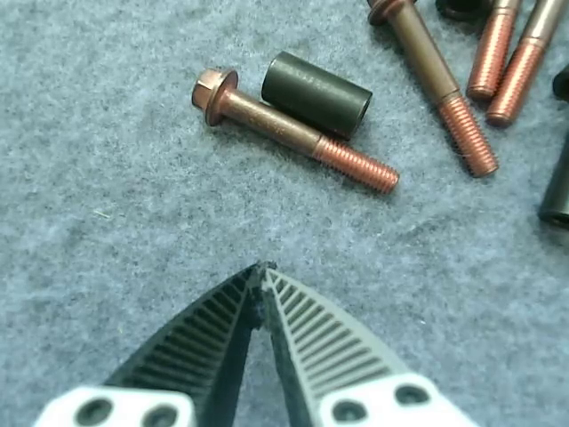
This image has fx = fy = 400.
The camera is separated from point (371, 106) by 14.4 centimetres.
Point (280, 149) sits 14.4 centimetres from the camera.
Out of point (286, 305) and point (124, 237), closest to the camera is point (286, 305).
Point (71, 92) lies at roughly 15.2 centimetres from the camera.
In camera coordinates, point (297, 152) has a depth of 14.4 centimetres.
